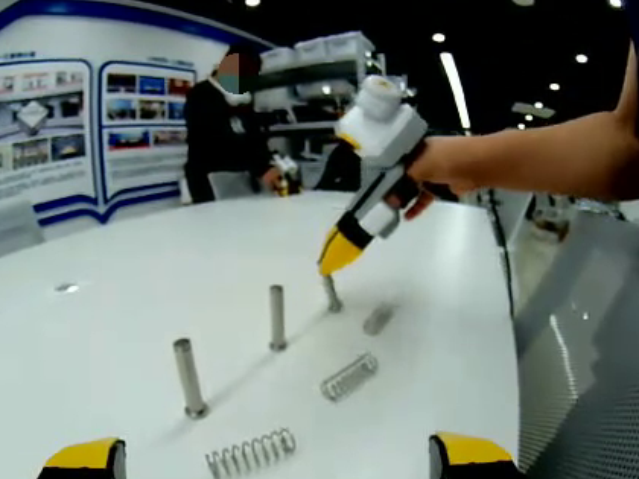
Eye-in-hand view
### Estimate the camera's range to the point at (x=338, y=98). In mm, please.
The depth is 2973 millimeters.

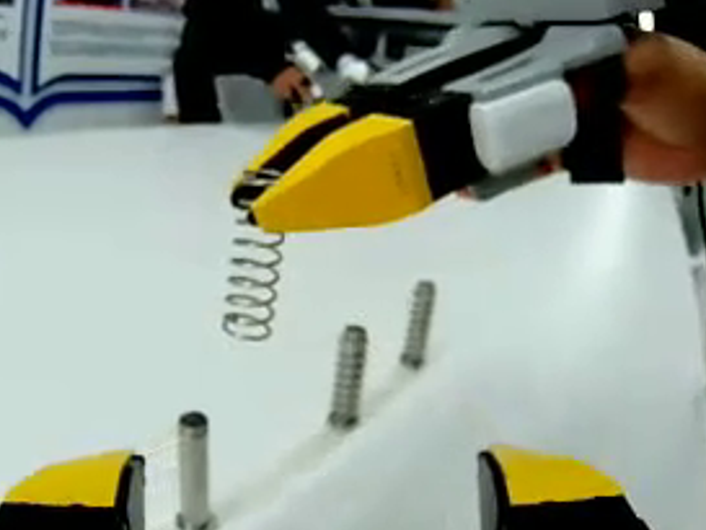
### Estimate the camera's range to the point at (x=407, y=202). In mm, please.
The depth is 151 millimeters.

